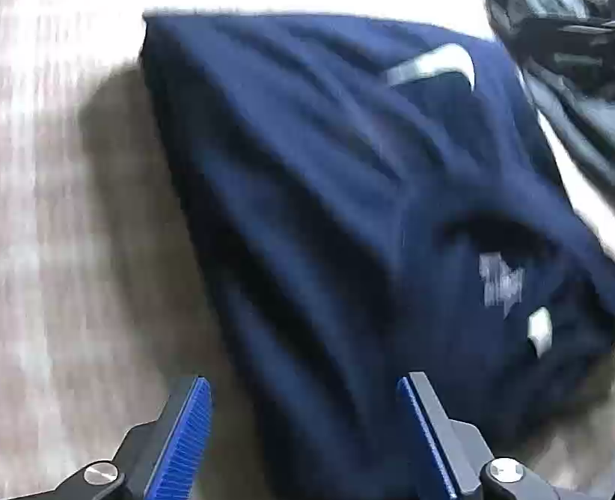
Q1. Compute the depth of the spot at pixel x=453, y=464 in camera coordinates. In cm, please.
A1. That's 7.6 cm.

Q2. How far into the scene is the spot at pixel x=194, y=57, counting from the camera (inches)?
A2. That's 7.3 in.

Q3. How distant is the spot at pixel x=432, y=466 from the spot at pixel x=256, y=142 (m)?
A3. approx 0.135 m

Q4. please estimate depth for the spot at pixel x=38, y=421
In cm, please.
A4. The depth is 16.3 cm.

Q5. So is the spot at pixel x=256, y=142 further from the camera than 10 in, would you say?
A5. nope

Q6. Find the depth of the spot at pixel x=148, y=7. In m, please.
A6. Looks like 0.282 m.

